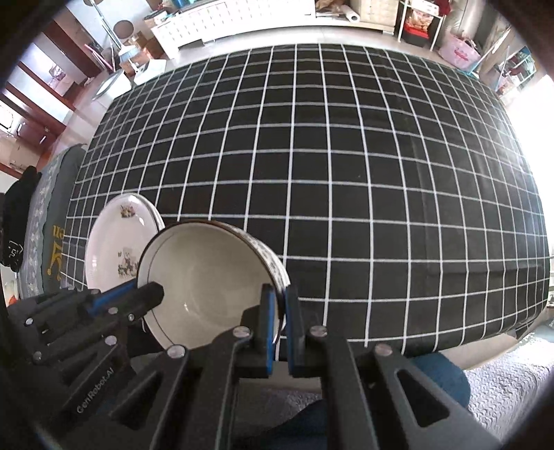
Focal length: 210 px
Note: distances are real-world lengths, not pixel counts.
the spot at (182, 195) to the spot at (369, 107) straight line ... 31.0 cm.
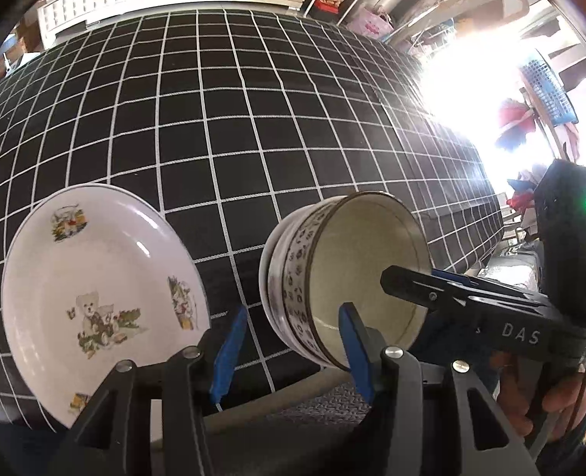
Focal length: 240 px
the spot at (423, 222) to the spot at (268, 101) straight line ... 23.0 cm.
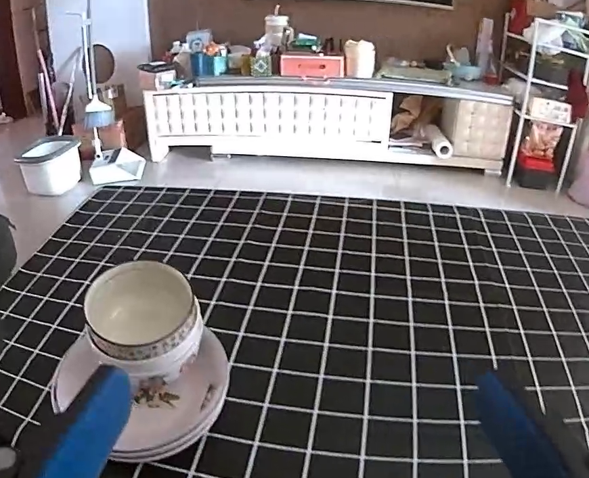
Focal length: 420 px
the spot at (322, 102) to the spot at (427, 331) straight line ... 143.6 cm.
